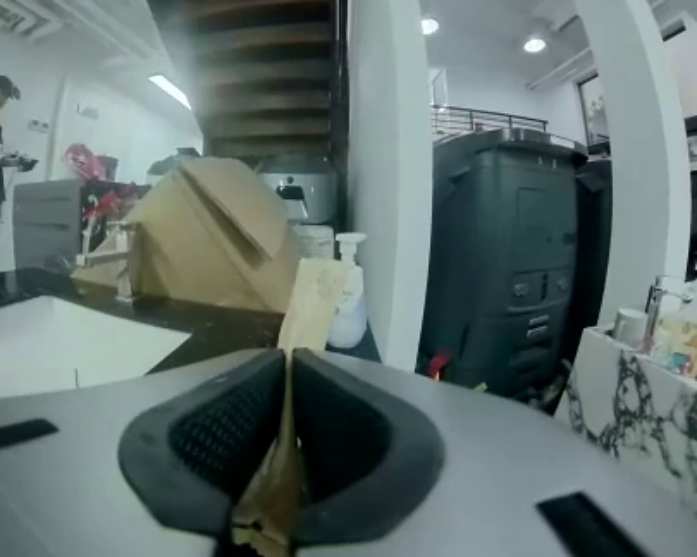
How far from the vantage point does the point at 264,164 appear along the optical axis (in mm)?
1451

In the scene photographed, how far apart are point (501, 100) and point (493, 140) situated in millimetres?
7318

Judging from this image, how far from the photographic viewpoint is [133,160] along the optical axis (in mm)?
2408

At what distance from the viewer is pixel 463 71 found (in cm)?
506.6

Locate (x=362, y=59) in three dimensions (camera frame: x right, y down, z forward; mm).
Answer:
(141, -1249, 1195)

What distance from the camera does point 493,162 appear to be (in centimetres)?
74.3

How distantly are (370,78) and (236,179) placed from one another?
0.862 metres

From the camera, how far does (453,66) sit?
4966 mm

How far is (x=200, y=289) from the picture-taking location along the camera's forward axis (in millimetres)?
499

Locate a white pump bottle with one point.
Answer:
(346, 293)

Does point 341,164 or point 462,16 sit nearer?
point 341,164

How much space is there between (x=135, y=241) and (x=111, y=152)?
3.108 meters

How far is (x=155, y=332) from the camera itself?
1.229 feet

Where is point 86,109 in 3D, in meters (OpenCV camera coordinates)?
(-2.739, -1.700, 1.491)

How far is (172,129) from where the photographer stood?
3098mm

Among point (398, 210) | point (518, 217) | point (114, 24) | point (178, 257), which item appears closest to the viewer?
point (178, 257)

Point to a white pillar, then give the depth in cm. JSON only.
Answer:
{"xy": [389, 129], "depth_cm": 73.9}

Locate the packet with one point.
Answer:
[310,299]

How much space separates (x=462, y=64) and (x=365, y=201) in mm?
6565
